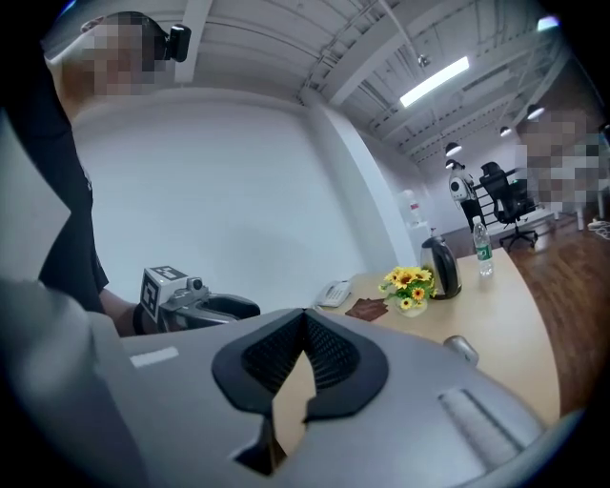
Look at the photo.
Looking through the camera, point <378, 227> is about 120.8 cm away.
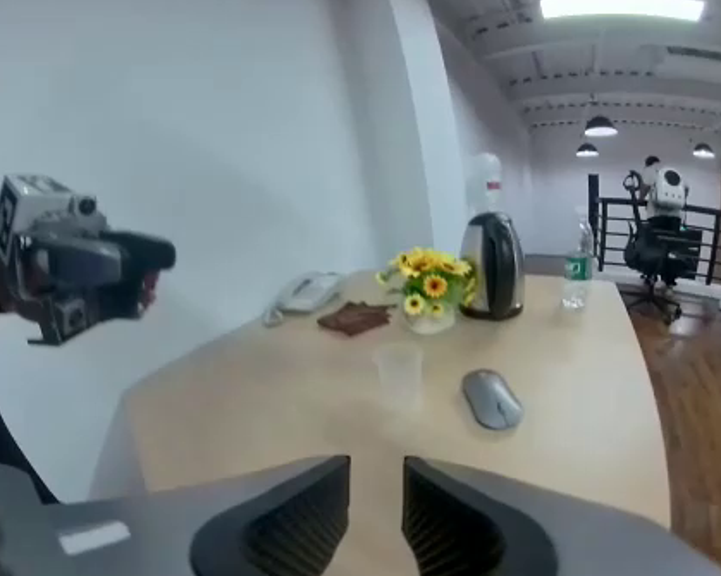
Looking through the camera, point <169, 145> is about 65.4 cm away.
